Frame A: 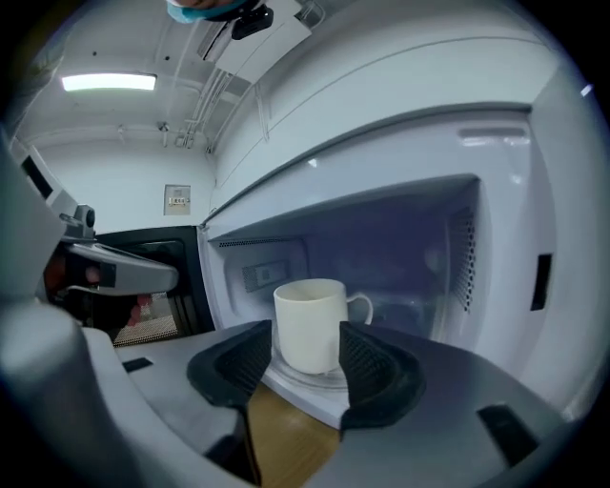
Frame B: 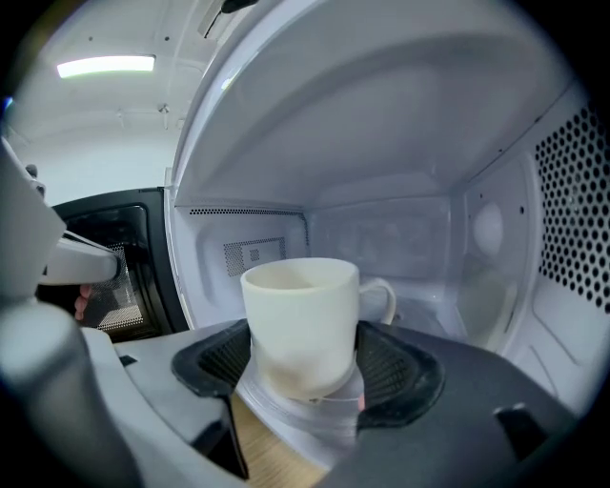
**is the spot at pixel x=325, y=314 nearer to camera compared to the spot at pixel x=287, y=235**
Yes

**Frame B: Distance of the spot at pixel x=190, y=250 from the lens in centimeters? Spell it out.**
Fifteen centimetres

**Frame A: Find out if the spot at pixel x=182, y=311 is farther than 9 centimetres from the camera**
Yes

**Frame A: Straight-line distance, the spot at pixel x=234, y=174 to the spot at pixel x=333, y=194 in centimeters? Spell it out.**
Two hundred nine centimetres

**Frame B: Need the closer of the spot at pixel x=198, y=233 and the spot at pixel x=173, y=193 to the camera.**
The spot at pixel x=173, y=193

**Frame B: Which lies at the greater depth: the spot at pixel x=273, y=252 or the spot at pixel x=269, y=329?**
The spot at pixel x=273, y=252

